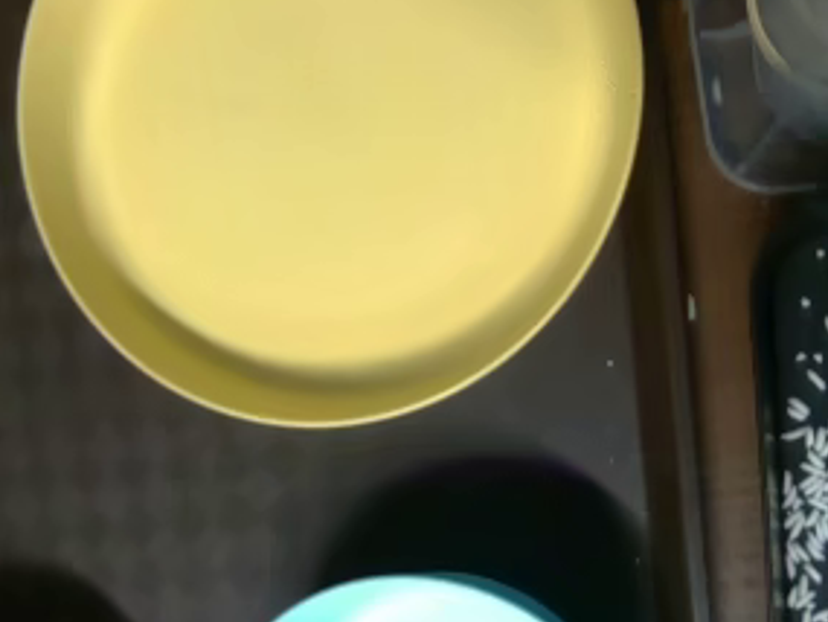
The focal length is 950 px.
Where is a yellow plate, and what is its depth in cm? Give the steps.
Pixel: (332, 68)
Edge pixels: (21, 143), (634, 143)
Size in pixels = 634 - 21 = 613 px
True size ~ 18.4 cm
Depth = focal length * true size / size in pixels = 950 * 18.4 / 613 = 28.5 cm
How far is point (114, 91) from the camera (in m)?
0.295
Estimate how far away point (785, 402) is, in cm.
25.9
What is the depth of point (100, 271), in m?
0.293
